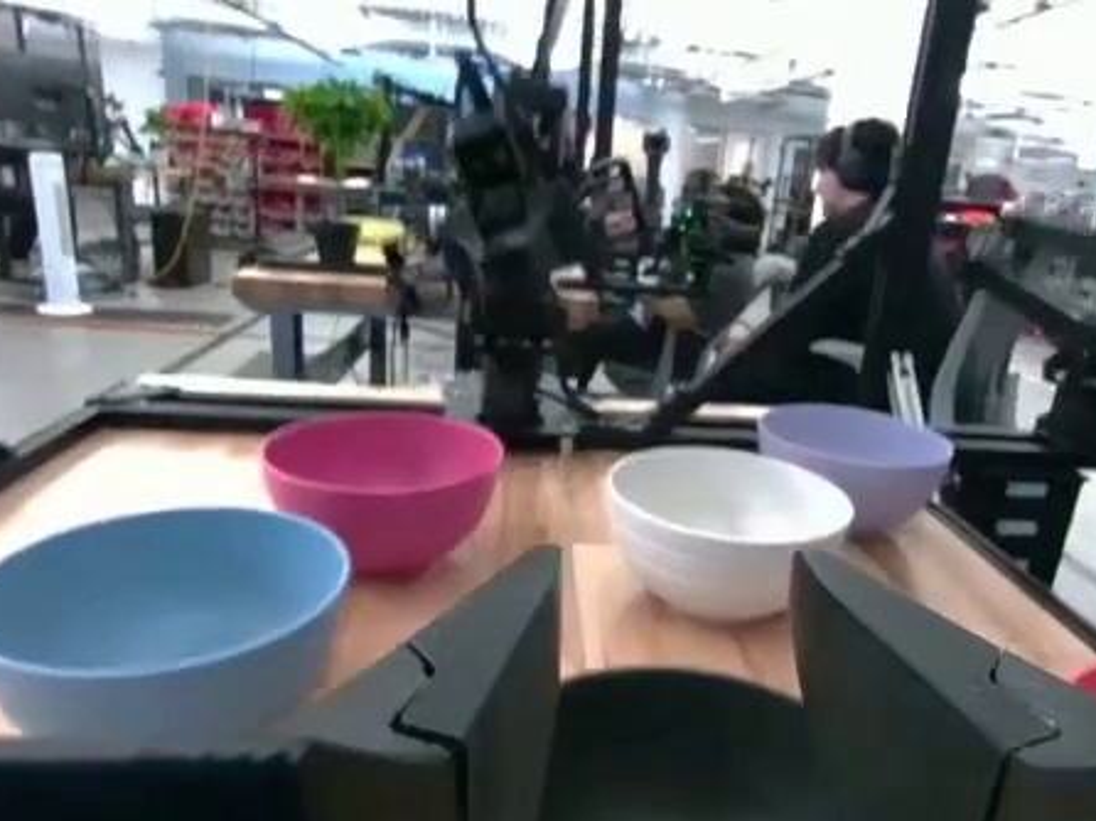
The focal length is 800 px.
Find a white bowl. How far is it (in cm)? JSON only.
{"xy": [718, 507], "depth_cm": 55.8}
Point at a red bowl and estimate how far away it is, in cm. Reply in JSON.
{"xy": [391, 458], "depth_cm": 58.6}
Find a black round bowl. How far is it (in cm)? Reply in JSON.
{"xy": [686, 802], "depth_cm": 30.3}
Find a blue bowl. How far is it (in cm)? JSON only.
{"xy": [151, 625], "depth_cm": 38.6}
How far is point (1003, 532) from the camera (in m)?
0.85
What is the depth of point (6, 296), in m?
4.83
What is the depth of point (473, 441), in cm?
56.8
